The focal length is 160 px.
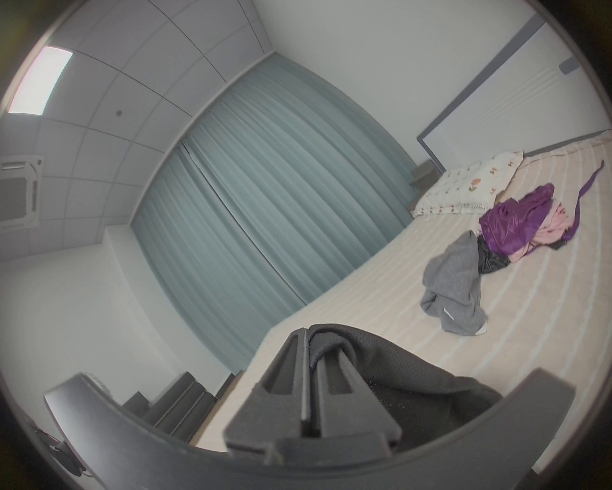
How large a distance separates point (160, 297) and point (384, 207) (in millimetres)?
2973

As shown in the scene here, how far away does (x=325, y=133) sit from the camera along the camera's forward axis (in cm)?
138.4

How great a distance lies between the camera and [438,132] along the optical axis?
2.545 ft

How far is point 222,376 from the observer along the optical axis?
1.783 metres

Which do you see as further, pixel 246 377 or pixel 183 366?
pixel 183 366

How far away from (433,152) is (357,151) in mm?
669

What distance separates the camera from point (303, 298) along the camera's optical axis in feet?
5.211

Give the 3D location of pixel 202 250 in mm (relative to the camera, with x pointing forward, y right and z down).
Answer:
(1698, -1168, 64)

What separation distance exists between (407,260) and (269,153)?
149.4 centimetres

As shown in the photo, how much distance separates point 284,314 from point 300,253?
674 millimetres

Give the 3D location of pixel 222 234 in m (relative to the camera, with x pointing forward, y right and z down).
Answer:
(1.635, -0.879, -0.113)

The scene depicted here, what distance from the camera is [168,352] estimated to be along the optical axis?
1464mm

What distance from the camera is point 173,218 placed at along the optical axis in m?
1.726

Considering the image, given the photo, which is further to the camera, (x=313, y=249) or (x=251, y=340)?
(x=251, y=340)

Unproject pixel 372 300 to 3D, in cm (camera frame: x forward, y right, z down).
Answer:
(66.8, 29.0, 24.0)

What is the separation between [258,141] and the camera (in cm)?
147.7

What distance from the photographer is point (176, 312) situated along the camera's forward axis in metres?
1.871

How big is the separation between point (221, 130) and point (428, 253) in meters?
2.199

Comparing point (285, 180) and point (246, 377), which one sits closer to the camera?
point (246, 377)

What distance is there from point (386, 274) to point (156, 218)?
2704mm

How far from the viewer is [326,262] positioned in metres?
1.517
